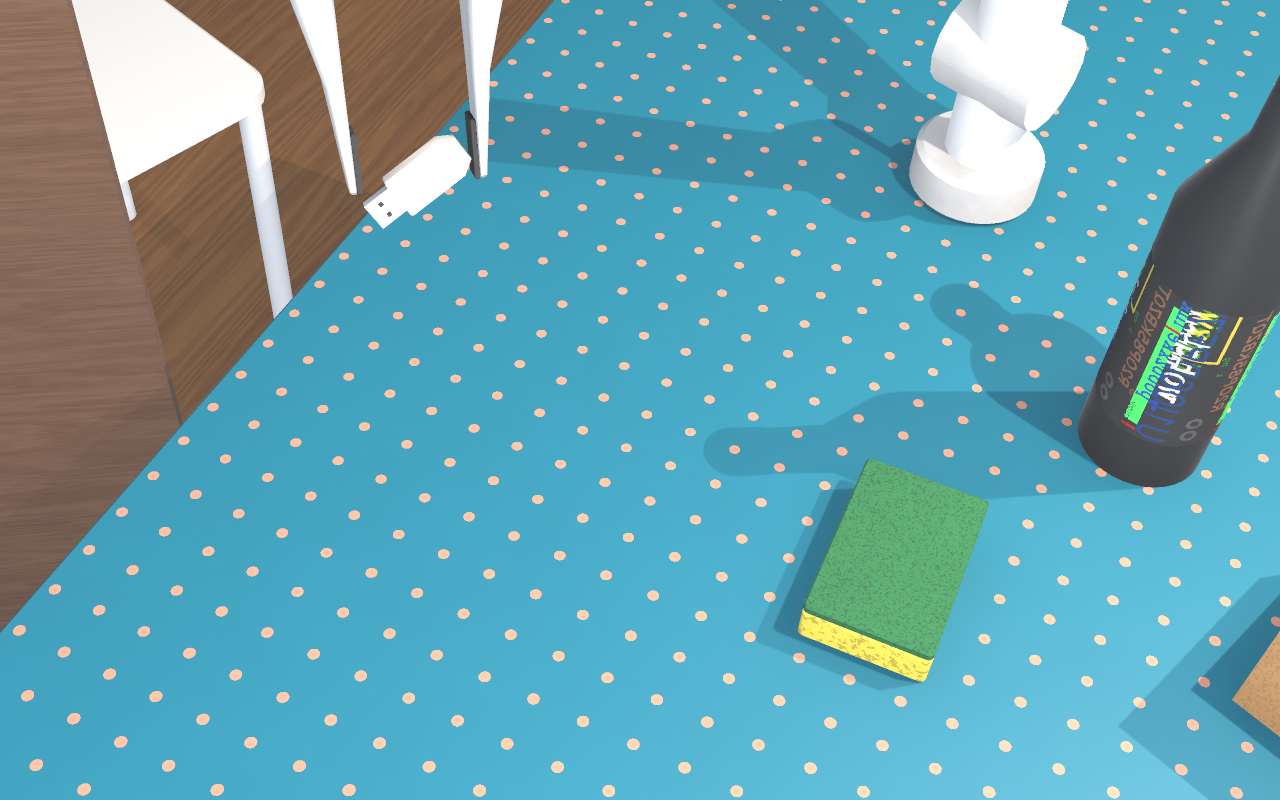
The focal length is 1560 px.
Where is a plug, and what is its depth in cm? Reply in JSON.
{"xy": [419, 179], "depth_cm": 60.0}
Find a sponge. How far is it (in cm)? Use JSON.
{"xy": [893, 569], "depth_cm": 85.5}
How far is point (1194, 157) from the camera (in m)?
1.142
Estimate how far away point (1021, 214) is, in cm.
109.1
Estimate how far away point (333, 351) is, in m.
0.973
